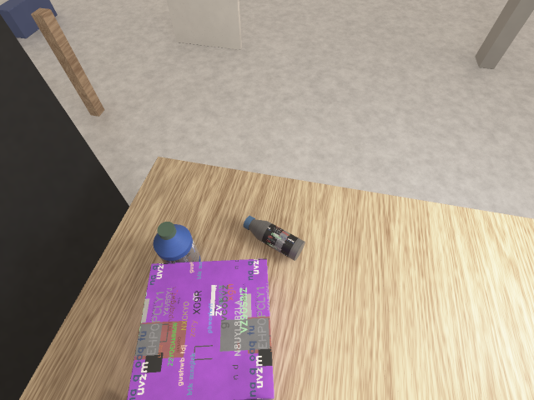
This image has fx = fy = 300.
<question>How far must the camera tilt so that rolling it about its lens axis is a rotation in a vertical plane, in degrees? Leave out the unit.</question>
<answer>55</answer>
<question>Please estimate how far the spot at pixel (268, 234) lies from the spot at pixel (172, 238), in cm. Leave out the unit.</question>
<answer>20</answer>
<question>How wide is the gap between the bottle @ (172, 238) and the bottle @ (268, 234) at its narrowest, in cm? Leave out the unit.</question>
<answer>11</answer>
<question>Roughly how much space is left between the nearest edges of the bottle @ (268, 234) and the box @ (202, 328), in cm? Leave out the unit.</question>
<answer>5</answer>
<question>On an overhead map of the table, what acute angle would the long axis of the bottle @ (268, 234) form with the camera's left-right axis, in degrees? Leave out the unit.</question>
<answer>32</answer>
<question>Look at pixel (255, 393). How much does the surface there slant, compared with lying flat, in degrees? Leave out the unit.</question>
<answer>1</answer>
